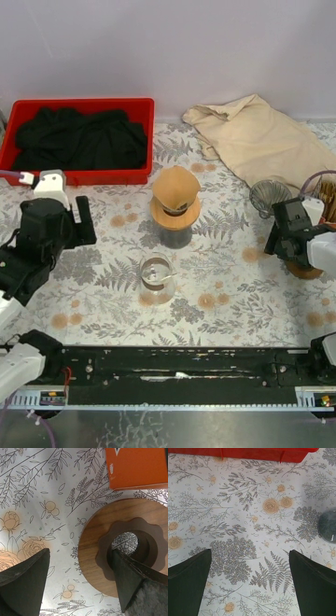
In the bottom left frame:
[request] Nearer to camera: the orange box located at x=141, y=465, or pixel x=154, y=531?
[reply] The orange box located at x=141, y=465
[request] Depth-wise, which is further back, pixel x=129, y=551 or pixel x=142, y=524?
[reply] Pixel x=129, y=551
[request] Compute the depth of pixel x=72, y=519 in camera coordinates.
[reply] ~15.7cm
